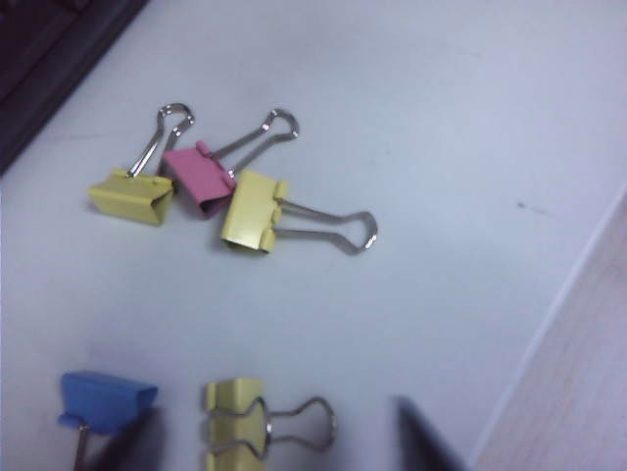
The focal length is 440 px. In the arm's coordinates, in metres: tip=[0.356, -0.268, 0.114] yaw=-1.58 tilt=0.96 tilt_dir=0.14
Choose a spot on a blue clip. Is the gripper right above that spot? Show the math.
Blue clip: at (106, 397)
Spot straight below the gripper: (312, 422)
Offset right in the picture ≈ -0.060 m
Offset up in the picture ≈ 0.005 m
Picture right, in the arm's axes = (cos(yaw), sin(yaw)) = (cos(-1.58), sin(-1.58)) = (-0.009, -1.000)
Picture up, in the arm's axes = (-sin(yaw), cos(yaw)) = (1.000, -0.009)
Move = offset right * picture right + offset up * picture up = -0.060 * (-0.009, -1.000) + 0.005 * (1.000, -0.009) = (0.006, 0.060) m
New position = tip + move = (0.356, -0.268) + (0.006, 0.060) = (0.362, -0.208) m
Length of the move = sqrt(0.006^2 + 0.060^2) = 0.060 m
Lined up (within 0.02 m)? 0.060 >= 0.02, so no
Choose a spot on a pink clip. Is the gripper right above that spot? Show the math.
Pink clip: at (198, 177)
Spot straight below the gripper: (312, 422)
Offset right in the picture ≈ -0.039 m
Offset up in the picture ≈ 0.075 m
Picture right, in the arm's axes = (cos(yaw), sin(yaw)) = (cos(-1.58), sin(-1.58)) = (-0.009, -1.000)
Picture up, in the arm's axes = (-sin(yaw), cos(yaw)) = (1.000, -0.009)
Move = offset right * picture right + offset up * picture up = -0.039 * (-0.009, -1.000) + 0.075 * (1.000, -0.009) = (0.075, 0.038) m
New position = tip + move = (0.356, -0.268) + (0.075, 0.038) = (0.431, -0.230) m
Length of the move = sqrt(0.075^2 + 0.038^2) = 0.084 m
Lined up (within 0.02 m)? 0.084 >= 0.02, so no
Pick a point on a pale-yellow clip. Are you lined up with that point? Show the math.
Pale-yellow clip: at (236, 432)
Spot straight below the gripper: (312, 422)
Offset right in the picture ≈ -0.021 m
Offset up in the picture ≈ -0.003 m
Picture right, in the arm's axes = (cos(yaw), sin(yaw)) = (cos(-1.58), sin(-1.58)) = (-0.009, -1.000)
Picture up, in the arm's axes = (-sin(yaw), cos(yaw)) = (1.000, -0.009)
Move = offset right * picture right + offset up * picture up = -0.021 * (-0.009, -1.000) + (-0.003) * (1.000, -0.009) = (-0.003, 0.021) m
New position = tip + move = (0.356, -0.268) + (-0.003, 0.021) = (0.353, -0.247) m
Length of the move = sqrt((-0.003)^2 + 0.021^2) = 0.021 m
Lined up (within 0.02 m)? 0.021 >= 0.02, so no
